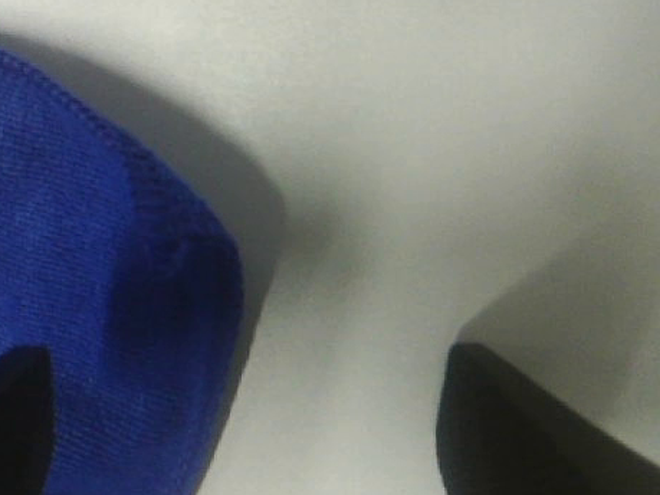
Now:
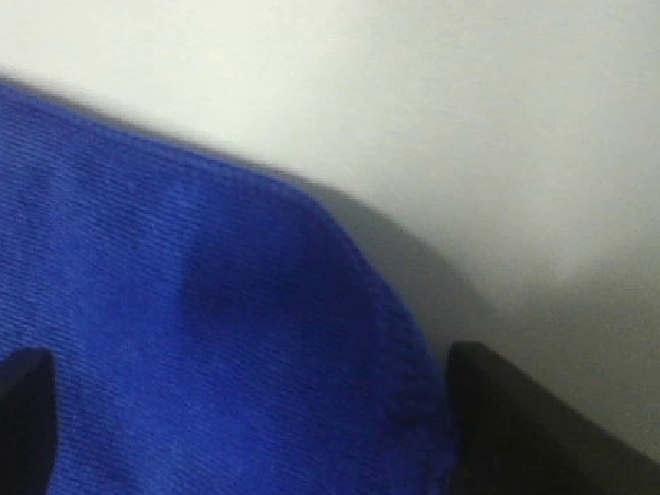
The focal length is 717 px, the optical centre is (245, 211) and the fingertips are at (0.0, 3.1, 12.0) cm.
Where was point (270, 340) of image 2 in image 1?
[24, 207]
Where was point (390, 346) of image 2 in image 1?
[138, 193]
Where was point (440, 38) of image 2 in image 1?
out of view
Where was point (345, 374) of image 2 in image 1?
[100, 231]
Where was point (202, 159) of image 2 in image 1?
out of view
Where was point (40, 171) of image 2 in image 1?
out of view
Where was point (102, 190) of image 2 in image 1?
out of view
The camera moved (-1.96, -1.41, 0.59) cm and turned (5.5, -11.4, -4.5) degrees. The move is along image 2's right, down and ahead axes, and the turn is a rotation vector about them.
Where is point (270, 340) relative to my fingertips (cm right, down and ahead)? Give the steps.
In image 1: (24, 207)
Lens distortion: small
Without the rotation = (24, 207) rotated by (-5.5, 11.4, 4.5) degrees = (171, 264)
Disparity in x = 171 - 270 = -99 px
Pixels from centre = 171 - 245 = -74 px
Depth = (focal length * move right - pixels from centre * move ahead) / disparity = (717 * (-1.96) - (-74) * 0.59) / (-99) = (-1405.32 - (-43.66)) / (-99) = -1361.66 / (-99) = 13.8 cm
Right of the camera = (x - centre x) * depth / focal length = (270 - 245) * 13.8 / 717 = 0.5 cm
Down from the camera = (y - centre y) * depth / focal length = (340 - 211) * 13.8 / 717 = 2.5 cm
Offset = (right, down, depth) - fingertips = (0.5, 2.5, 13.8) - (0.0, 3.1, 12.0) = (0.5, -0.6, 1.8) cm
Is that point where the fingertips would close? no
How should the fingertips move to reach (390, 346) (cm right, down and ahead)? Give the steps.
In image 1: (138, 193)
Lens distortion: small
Without the rotation = (138, 193) rotated by (-5.5, 11.4, 4.5) degrees = (280, 259)
Disparity in x = 280 - 390 = -110 px
Pixels from centre = 280 - 245 = 35 px
Depth = (focal length * move right - pixels from centre * move ahead) / disparity = (717 * (-1.96) - 35 * 0.59) / (-110) = (-1405.32 - 20.65) / (-110) = -1425.97 / (-110) = 13.0 cm
Right of the camera = (x - centre x) * depth / focal length = (390 - 245) * 13.0 / 717 = 2.6 cm
Down from the camera = (y - centre y) * depth / focal length = (346 - 211) * 13.0 / 717 = 2.4 cm
Offset = (right, down, depth) - fingertips = (2.6, 2.4, 13.0) - (0.0, 3.1, 12.0) = (2.6, -0.7, 1.0) cm
Is that point where the fingertips would close? maybe
